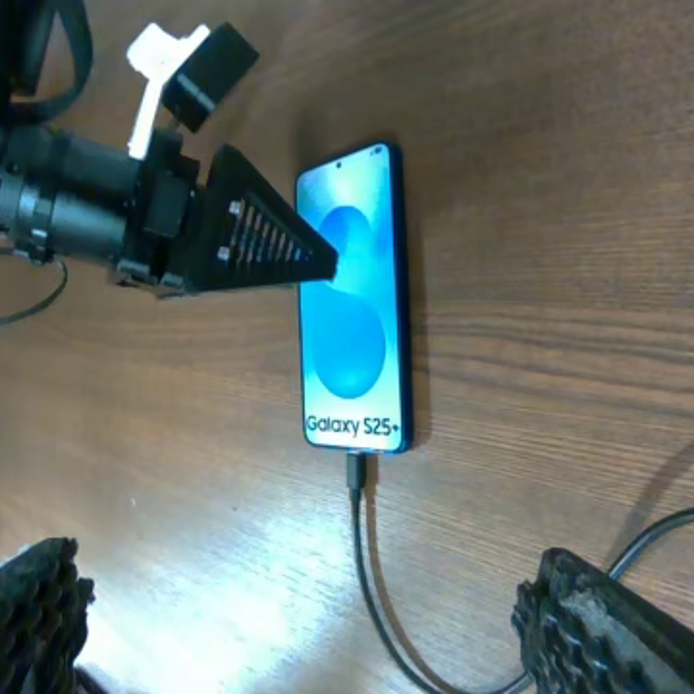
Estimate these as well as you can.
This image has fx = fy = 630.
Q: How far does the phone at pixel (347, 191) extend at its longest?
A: 6.2 inches
